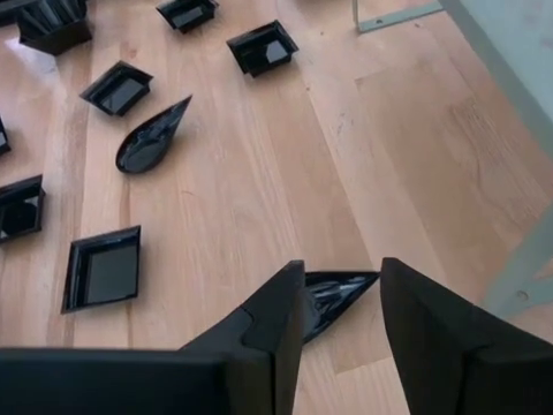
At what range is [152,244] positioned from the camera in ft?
1.042

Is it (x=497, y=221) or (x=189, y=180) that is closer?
(x=497, y=221)

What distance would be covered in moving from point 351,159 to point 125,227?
20.5cm

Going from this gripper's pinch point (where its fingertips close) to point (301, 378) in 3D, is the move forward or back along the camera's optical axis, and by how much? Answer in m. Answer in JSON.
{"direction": "forward", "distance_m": 0.133}

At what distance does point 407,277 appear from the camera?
8.8 centimetres

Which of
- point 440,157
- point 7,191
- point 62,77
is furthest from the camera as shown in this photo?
point 62,77

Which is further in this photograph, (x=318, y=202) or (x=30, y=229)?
(x=30, y=229)

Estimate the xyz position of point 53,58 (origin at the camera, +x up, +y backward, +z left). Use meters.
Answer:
(0.189, -0.489, 0.281)

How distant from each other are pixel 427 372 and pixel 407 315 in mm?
13

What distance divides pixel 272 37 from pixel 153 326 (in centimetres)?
30.5

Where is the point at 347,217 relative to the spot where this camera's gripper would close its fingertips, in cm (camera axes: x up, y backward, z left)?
(1.1, -18.2, -3.8)

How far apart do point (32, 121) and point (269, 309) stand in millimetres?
465

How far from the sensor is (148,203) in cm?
34.0

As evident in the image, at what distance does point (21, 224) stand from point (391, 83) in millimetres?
366

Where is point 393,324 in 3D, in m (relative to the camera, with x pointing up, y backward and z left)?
(-0.029, -0.091, -0.029)

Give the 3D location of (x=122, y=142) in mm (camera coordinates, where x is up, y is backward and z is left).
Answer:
(63, -372, 149)

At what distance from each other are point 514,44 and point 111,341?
0.309 m

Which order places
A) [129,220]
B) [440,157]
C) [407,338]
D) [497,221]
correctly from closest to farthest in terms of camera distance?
[407,338] < [497,221] < [440,157] < [129,220]

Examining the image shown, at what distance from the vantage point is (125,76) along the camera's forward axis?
42.3 centimetres

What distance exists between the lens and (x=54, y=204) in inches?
14.34

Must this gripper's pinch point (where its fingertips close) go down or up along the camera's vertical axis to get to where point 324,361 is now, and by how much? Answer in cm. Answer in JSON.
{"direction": "down", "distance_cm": 8.3}

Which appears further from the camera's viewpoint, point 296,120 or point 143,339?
point 296,120

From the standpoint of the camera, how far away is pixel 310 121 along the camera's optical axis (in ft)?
1.136

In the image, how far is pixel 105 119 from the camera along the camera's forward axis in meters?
0.409

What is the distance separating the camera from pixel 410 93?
0.337 meters

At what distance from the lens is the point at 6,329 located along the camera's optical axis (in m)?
0.309

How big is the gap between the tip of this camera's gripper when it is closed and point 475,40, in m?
0.129
